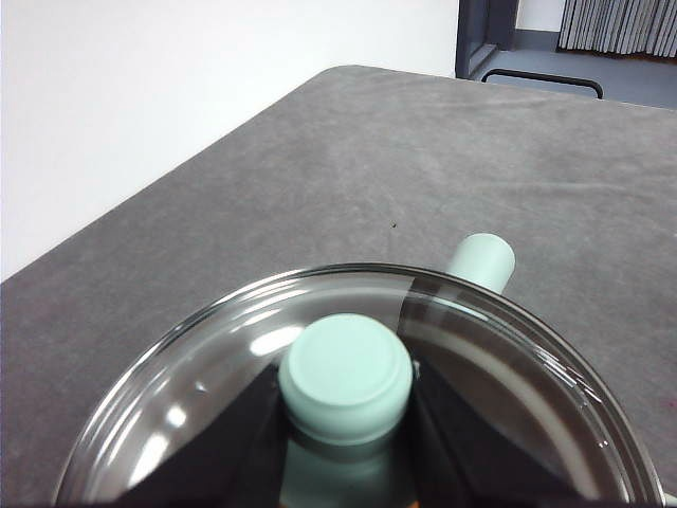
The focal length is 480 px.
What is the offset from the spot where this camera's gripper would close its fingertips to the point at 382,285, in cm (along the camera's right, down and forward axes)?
(1.4, -1.7, 7.3)

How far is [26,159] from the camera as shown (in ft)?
1.444

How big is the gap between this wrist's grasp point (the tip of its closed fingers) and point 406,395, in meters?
0.027

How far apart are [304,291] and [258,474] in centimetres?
11.1

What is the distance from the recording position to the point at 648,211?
1.530 ft

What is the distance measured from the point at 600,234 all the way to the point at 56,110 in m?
0.518

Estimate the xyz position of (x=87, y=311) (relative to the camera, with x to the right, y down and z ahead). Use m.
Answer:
(-0.219, 0.048, 0.409)

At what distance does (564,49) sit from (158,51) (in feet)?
10.279

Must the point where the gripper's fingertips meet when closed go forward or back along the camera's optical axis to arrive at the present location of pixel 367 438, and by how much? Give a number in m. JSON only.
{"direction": "back", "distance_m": 0.023}

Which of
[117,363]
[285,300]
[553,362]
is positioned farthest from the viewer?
[117,363]

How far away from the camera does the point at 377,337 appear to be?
11.2 cm

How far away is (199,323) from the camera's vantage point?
0.177m

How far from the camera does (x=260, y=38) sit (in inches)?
26.07

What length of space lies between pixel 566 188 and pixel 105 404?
1.575 ft

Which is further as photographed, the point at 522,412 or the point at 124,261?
the point at 124,261

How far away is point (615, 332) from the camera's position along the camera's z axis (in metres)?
0.359

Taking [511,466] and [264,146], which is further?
[264,146]

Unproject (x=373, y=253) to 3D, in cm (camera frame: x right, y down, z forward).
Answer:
(2.6, -0.1, 44.6)

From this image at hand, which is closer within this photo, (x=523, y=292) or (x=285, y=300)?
(x=285, y=300)

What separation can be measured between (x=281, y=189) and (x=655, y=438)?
402 millimetres

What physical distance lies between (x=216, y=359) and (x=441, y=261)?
28.8 centimetres

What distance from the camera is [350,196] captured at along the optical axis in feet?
1.705

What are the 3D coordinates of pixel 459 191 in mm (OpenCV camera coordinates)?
(121, -68, 513)

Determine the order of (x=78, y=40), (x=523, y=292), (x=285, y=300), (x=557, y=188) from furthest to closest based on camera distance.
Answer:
(x=557, y=188), (x=78, y=40), (x=523, y=292), (x=285, y=300)

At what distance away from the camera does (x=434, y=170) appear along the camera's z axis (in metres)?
0.548

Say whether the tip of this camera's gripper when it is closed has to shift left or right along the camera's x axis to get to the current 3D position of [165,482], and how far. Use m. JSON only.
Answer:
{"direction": "left", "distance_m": 0.028}

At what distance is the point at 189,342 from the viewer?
17.4cm
